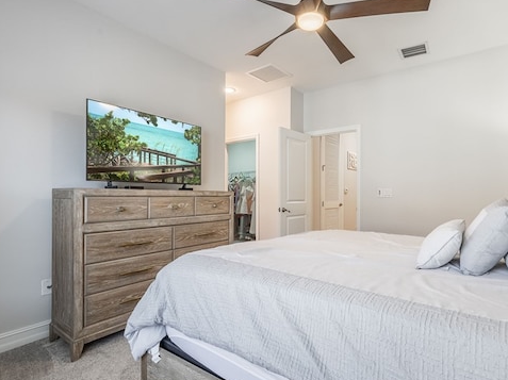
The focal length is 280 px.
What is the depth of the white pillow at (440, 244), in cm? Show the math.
Edges: (441, 224), (441, 267)
Real size ≈ 18.2 cm
Size in pixels = 267 - 224 = 43 px
Distance = focal length · real size / size in pixels = 280 · 18.2 / 43 = 118.5 cm
